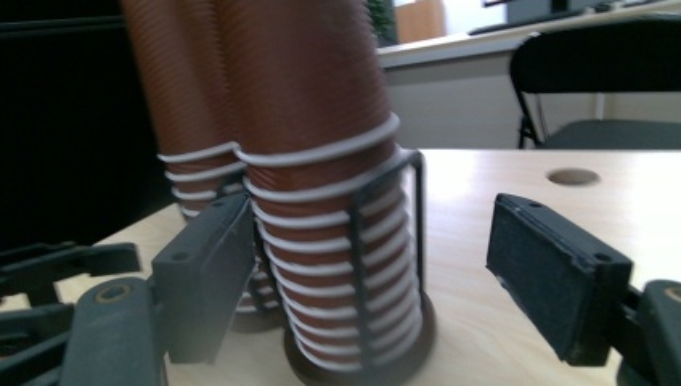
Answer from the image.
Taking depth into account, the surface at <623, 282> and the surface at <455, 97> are 66 in apart.
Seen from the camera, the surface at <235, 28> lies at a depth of 6 in.
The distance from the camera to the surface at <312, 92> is 6 in.
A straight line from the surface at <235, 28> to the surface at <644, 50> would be 39 in long.
